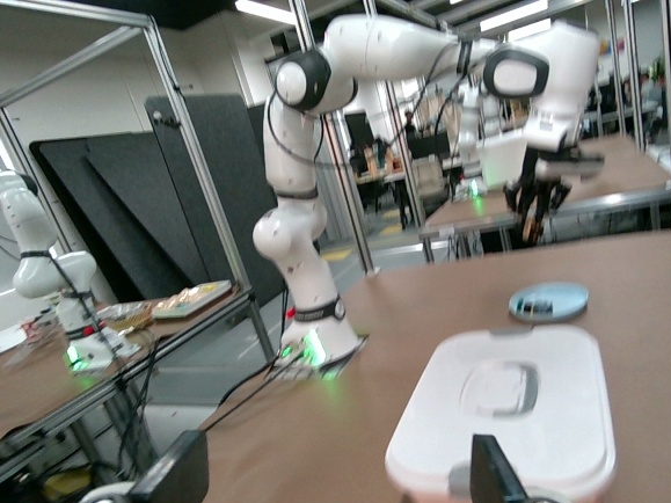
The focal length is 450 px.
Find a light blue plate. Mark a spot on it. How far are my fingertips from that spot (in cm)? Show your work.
Where the fingertips would meet: pixel (344, 443), depth ~ 16.4 cm
Light blue plate: pixel (549, 301), depth ~ 108.3 cm
Forward = object depth - fingertip depth = 108.3 - 16.4 = 91.9 cm
Right of the fingertips ~ 43.7 cm
Down from the fingertips ~ -0.7 cm
Distance = sqrt(forward**2 + right**2 + down**2) = sqrt(91.9**2 + 43.7**2 + (-0.7)**2) = 101.8 cm
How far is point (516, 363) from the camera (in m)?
0.59
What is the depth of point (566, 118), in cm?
78.6
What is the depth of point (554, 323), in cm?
101.4
